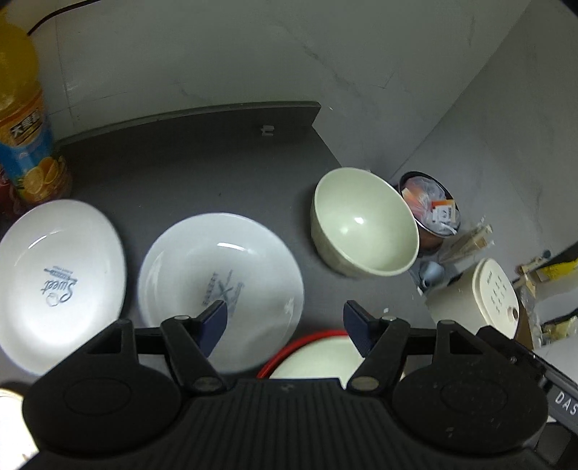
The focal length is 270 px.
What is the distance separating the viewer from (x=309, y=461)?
35mm

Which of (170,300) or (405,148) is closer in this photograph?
(170,300)

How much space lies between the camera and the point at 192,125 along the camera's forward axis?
34.7 cm

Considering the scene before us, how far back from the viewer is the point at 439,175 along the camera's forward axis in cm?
79.0

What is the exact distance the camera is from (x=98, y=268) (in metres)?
0.230

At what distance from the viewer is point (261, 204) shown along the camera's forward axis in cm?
35.0

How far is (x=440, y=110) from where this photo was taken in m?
0.664

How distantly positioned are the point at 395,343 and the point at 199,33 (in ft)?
1.152

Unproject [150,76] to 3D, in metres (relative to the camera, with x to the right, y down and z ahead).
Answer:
(-0.172, -0.203, 0.256)

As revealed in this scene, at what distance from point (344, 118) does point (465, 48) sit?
1.280ft

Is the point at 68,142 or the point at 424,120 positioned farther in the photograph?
the point at 424,120

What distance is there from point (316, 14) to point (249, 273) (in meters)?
0.358

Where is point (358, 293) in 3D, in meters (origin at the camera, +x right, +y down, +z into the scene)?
(0.090, 0.070, 0.331)

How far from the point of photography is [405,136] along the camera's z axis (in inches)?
28.25

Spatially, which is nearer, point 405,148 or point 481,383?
point 481,383

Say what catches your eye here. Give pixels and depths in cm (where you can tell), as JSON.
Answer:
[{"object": "pale green bowl", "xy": [361, 224], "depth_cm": 37.1}, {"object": "red-rimmed bowl", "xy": [311, 358]}, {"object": "orange juice bottle", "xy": [25, 119]}, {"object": "dark grey table", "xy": [202, 163], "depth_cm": 35.3}]

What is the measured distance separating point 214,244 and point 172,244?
0.153ft

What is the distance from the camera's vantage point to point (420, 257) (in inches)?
28.28
